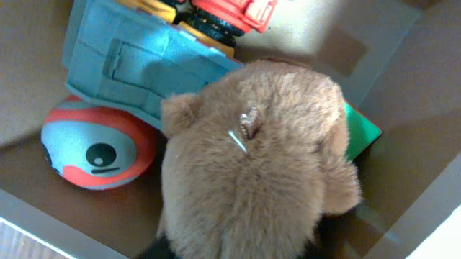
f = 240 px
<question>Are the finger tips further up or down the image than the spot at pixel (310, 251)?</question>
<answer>Up.</answer>
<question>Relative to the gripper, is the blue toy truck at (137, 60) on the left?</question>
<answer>Yes.</answer>
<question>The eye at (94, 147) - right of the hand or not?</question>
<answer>No.</answer>
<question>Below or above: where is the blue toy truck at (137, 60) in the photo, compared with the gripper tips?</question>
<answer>Above.</answer>
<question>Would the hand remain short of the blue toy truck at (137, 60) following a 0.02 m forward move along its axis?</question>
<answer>Yes.</answer>
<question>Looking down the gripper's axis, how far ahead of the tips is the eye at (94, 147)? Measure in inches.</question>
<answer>About 1.1 in.</answer>
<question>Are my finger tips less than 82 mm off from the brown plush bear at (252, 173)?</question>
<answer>Yes.</answer>
